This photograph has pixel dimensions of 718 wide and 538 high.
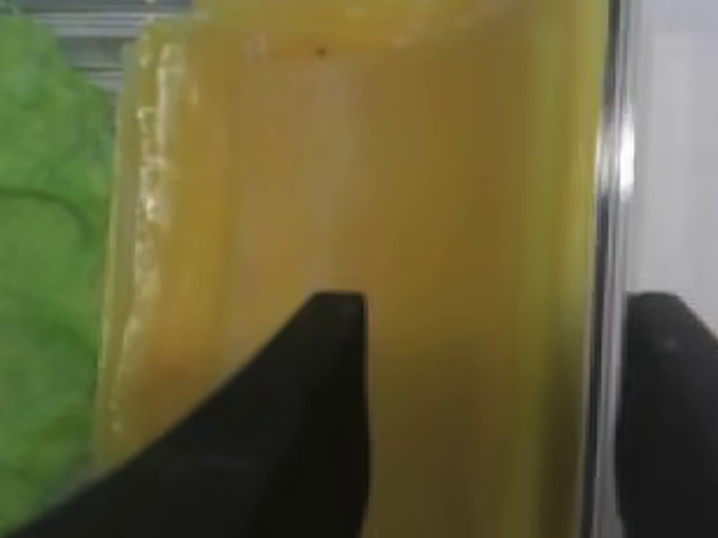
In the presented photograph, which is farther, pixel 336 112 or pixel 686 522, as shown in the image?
pixel 336 112

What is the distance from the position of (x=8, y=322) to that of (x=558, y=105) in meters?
0.116

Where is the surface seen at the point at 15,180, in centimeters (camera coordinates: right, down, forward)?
(-6.1, -1.6, 21.3)

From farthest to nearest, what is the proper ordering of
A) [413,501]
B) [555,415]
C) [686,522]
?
1. [413,501]
2. [555,415]
3. [686,522]

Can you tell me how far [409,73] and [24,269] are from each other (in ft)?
0.264

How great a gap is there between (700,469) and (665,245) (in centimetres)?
11.3

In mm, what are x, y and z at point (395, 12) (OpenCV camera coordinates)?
(6, -42, 184)

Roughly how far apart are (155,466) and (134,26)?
14.3cm

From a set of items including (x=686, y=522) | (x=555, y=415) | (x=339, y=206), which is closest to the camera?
(x=686, y=522)

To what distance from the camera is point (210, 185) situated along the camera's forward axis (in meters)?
0.194

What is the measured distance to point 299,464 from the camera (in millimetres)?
91

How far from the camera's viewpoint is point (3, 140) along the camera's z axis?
8.39 inches

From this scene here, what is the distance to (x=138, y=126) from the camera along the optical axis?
0.660 feet

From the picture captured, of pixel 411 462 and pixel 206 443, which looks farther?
pixel 411 462

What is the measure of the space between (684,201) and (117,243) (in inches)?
3.84

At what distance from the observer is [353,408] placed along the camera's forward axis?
11.2cm

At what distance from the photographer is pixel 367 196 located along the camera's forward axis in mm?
178

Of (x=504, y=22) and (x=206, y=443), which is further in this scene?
(x=504, y=22)

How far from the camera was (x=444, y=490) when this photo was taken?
0.149 m

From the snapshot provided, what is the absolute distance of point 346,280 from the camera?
0.178m

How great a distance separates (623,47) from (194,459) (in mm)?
134

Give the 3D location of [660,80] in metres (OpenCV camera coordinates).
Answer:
(0.052, -0.033, 0.192)

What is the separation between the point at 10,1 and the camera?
0.708 ft
